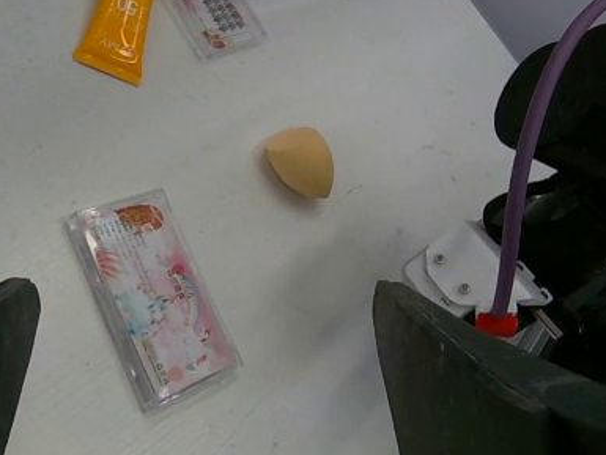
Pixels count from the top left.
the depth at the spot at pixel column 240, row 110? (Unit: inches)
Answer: 17.6
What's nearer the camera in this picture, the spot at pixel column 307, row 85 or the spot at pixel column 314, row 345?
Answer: spot at pixel column 314, row 345
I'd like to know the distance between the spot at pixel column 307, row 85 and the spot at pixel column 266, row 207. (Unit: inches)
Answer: 4.9
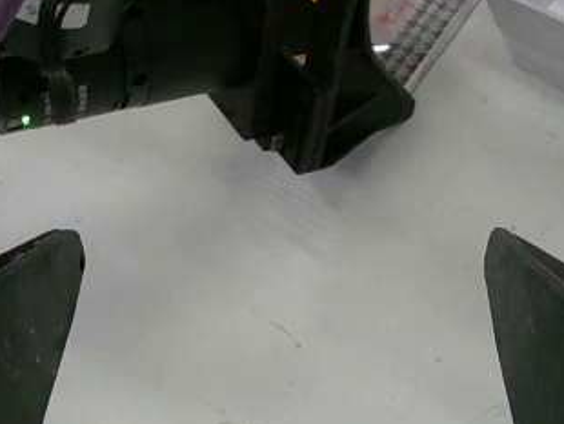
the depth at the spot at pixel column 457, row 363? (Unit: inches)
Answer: 12.8
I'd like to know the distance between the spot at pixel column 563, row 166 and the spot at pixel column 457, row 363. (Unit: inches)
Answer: 4.2
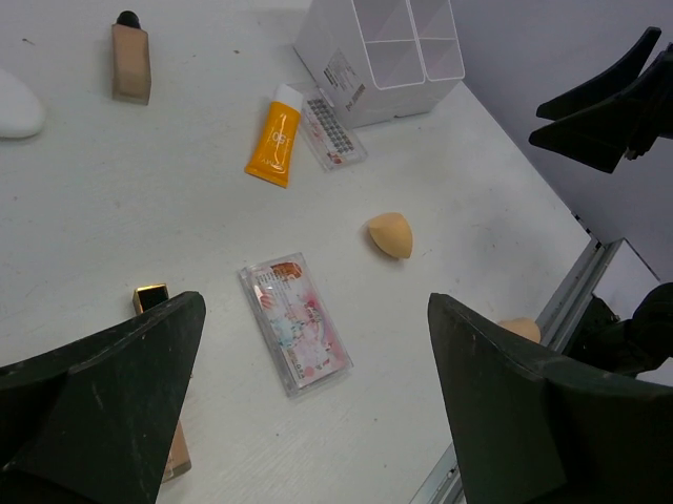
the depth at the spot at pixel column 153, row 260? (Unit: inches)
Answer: 13.3
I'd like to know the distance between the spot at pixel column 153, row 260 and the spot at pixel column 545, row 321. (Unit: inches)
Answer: 18.8
